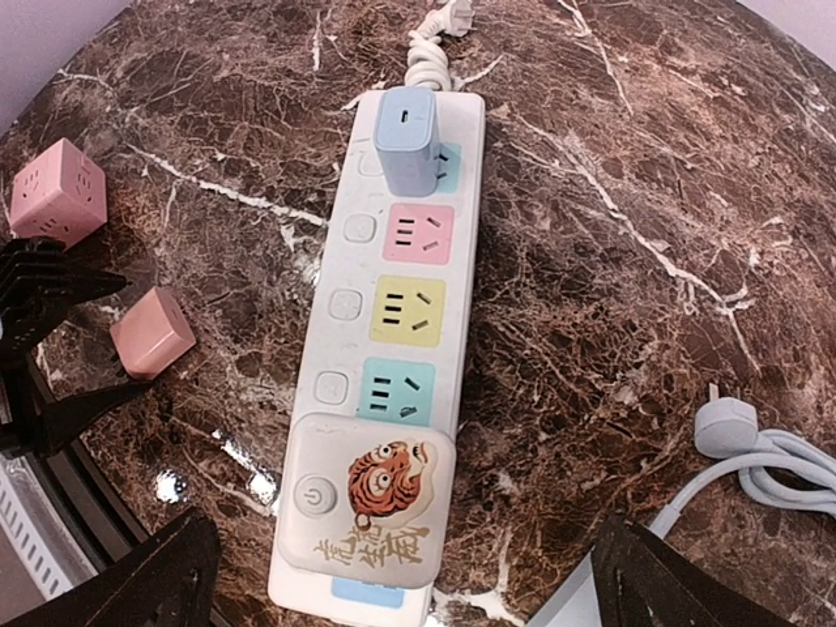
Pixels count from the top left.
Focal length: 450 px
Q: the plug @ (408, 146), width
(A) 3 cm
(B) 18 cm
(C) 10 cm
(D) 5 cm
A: A
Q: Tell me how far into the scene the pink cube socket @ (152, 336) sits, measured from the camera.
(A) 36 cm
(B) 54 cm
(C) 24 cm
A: C
